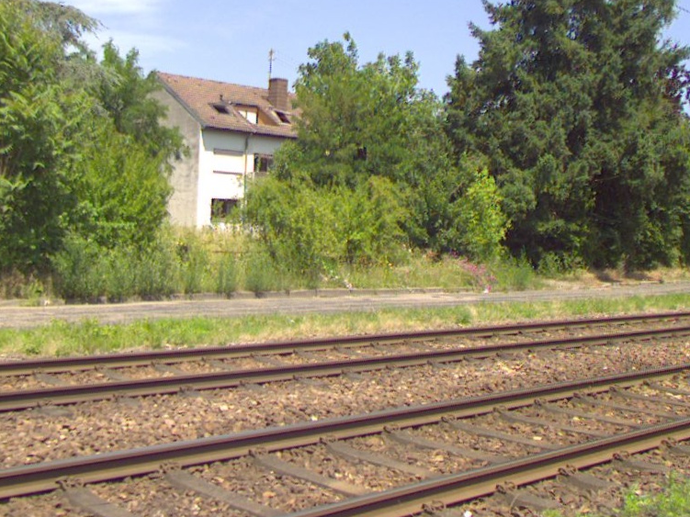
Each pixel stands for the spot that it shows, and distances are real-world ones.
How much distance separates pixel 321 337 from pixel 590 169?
75.2ft

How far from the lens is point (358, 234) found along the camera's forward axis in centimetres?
2531

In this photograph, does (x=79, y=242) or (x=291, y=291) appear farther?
(x=291, y=291)

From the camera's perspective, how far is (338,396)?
8297 mm

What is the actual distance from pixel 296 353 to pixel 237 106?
46960 millimetres

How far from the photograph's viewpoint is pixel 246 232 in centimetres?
2338

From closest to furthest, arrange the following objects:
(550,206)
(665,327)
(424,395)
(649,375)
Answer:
(424,395), (649,375), (665,327), (550,206)

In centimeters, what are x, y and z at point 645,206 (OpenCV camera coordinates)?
(1194, -203, 3850)

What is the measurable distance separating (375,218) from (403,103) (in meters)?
17.9

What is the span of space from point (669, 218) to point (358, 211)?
1877cm

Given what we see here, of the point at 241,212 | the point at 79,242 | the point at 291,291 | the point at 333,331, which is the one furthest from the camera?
the point at 241,212

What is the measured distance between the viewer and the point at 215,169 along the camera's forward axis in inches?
2053

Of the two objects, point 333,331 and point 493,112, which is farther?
point 493,112

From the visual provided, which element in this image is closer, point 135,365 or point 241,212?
point 135,365

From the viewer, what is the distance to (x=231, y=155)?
53.0 metres

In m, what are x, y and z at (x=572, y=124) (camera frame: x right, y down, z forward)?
(7.88, -4.52, 33.20)

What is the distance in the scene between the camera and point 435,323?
14707 millimetres

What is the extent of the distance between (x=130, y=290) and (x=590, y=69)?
73.3 ft

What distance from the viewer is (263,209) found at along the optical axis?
22.9 metres

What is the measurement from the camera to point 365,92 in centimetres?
3984

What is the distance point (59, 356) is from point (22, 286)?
842cm

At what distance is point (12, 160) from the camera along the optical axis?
54.3ft

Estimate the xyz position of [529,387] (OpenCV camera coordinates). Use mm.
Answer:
(1679, 1141, 8699)
